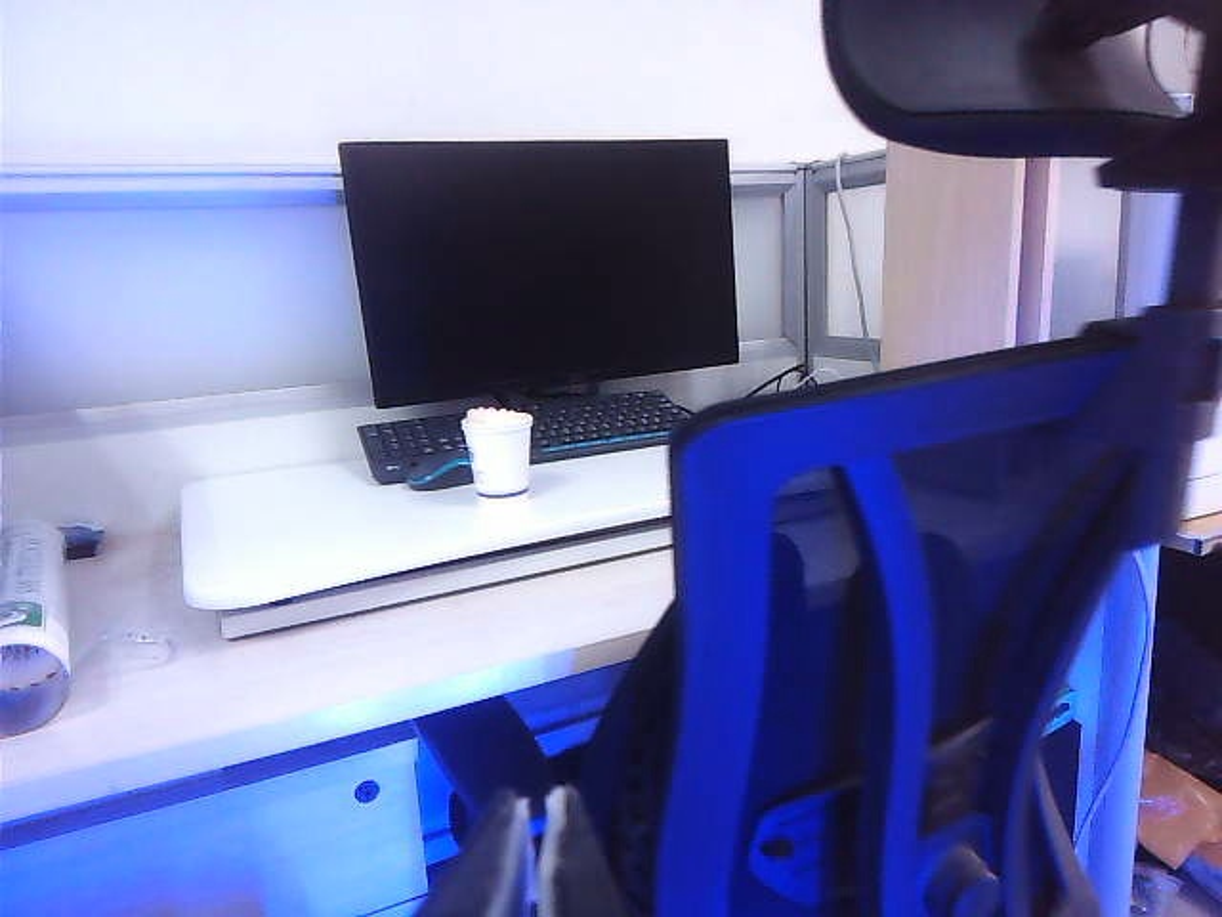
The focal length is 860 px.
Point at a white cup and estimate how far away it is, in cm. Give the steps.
Location: (499, 449)
Edges: (497, 409), (497, 497)
Apparent span = 497 - 409 = 88 px
Physical span ≈ 10.0 cm
Depth = focal length · physical span / apparent span = 860 · 10.0 / 88 = 97.7 cm
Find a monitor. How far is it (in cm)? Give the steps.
Location: (541, 258)
Edges: (356, 276), (732, 255)
Apparent span = √((732 - 356)² + (276 - 255)²) = 377 px
Physical span ≈ 54.7 cm
Depth = focal length · physical span / apparent span = 860 · 54.7 / 377 = 124.8 cm
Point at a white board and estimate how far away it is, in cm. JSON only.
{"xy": [400, 516], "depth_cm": 92.9}
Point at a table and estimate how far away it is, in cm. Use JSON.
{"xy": [289, 669], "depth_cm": 72.1}
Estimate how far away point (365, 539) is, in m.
0.862
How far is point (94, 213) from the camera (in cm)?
108.6
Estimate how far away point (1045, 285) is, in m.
1.052
